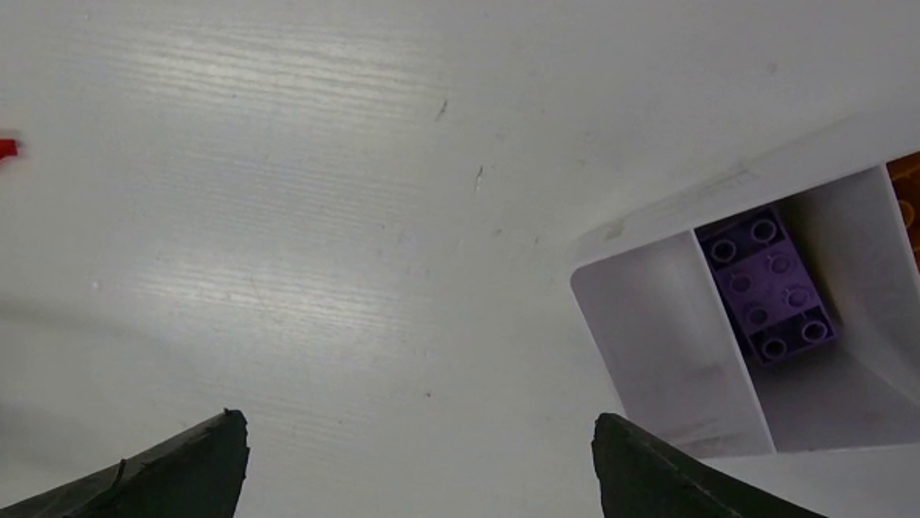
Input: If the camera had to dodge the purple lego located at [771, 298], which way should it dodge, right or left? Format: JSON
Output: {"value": "left"}
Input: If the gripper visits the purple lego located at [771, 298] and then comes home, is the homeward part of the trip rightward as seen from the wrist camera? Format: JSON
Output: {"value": "no"}
